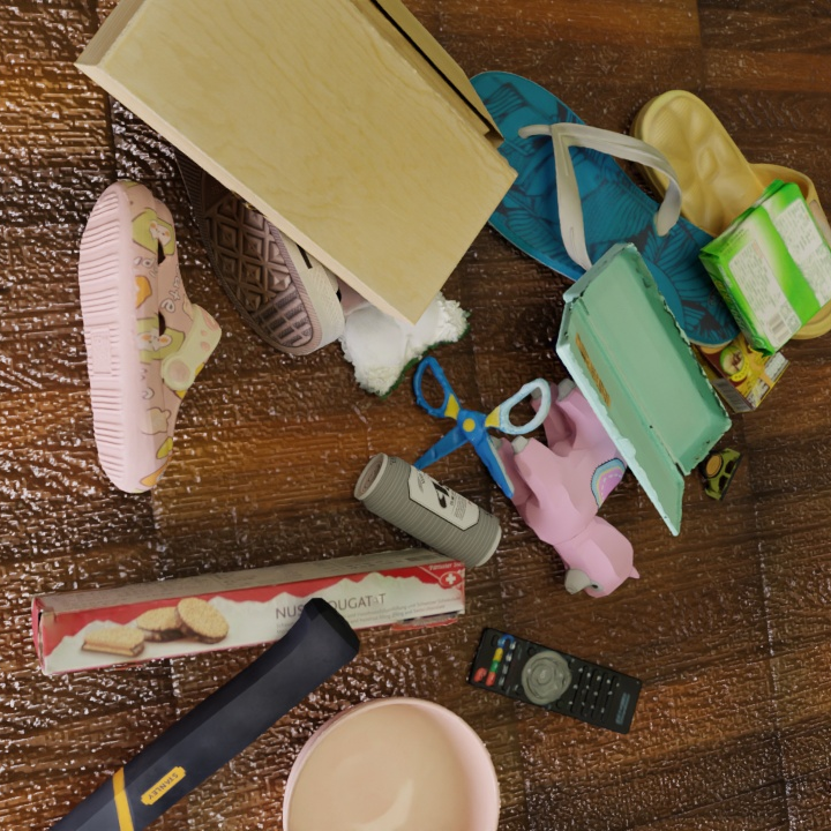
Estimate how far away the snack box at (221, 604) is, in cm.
70.1
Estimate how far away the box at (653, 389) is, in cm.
79.2
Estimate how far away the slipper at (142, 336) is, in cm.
67.9
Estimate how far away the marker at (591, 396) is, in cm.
85.0
